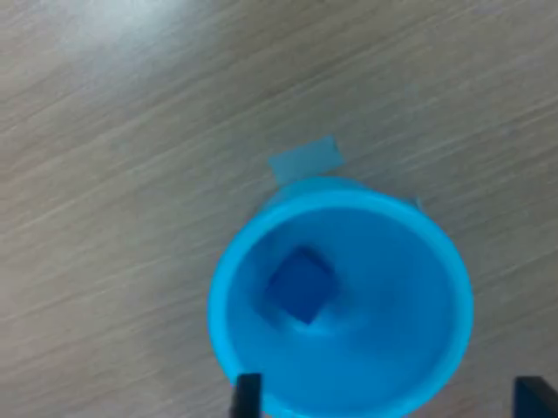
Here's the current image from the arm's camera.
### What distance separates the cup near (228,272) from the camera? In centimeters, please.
Around 20.1 cm

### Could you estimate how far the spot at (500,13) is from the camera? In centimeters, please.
Around 24.3 cm

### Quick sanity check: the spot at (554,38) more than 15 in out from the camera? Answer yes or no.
No

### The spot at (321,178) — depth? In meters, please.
Around 0.257 m

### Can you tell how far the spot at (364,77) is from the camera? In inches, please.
Around 9.9 in

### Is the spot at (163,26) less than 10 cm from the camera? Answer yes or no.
No

